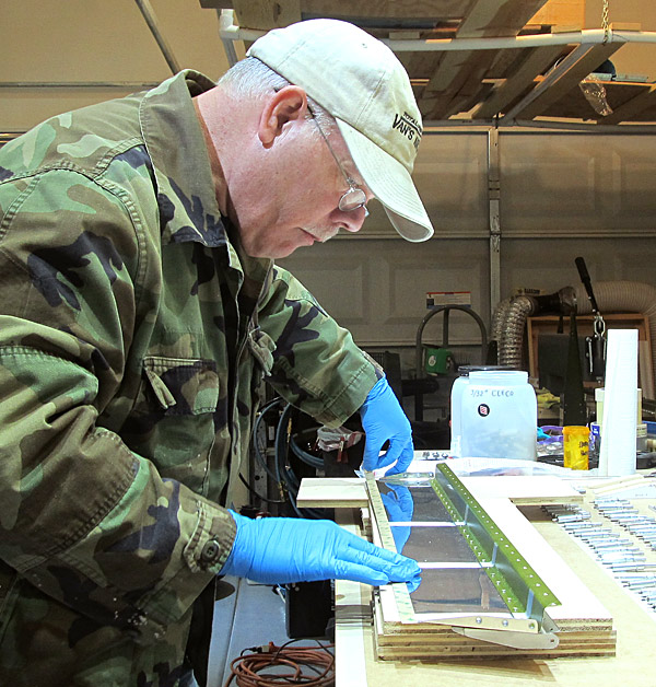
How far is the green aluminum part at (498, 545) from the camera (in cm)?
105.8
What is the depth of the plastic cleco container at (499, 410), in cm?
190.5
